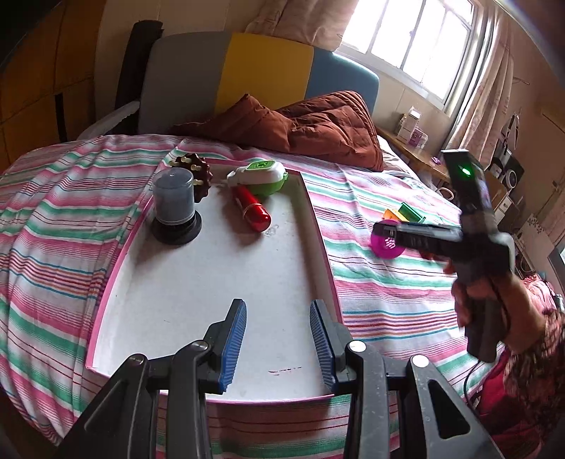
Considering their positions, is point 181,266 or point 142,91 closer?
point 181,266

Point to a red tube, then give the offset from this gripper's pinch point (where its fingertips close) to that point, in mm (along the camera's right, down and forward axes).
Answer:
(252, 210), offset (-28, -76, 110)

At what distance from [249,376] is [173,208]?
162 mm

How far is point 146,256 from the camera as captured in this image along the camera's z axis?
0.629ft

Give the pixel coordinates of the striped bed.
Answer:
[70,198]

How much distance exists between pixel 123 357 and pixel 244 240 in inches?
6.73

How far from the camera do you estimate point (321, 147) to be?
0.44 metres

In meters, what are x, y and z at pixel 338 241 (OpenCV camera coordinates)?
(0.081, -0.007, 0.284)

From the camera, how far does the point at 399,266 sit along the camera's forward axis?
0.29m

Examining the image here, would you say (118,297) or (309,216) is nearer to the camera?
(118,297)

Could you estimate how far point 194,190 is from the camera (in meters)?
0.24

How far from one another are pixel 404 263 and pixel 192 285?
297 mm

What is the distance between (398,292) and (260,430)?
0.743ft

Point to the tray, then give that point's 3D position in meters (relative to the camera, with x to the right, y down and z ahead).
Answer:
(288,247), at (0.012, 0.000, 0.245)

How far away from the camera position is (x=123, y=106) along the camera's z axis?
603mm

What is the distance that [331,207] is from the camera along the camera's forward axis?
34.0cm

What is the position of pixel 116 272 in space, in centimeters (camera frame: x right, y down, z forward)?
(-13.5, 2.1, 14.5)

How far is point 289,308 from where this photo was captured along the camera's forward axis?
0.19 m

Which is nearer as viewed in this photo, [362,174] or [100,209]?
[100,209]

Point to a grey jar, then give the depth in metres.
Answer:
(175,203), 0.186 metres

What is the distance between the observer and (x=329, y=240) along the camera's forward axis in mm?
280
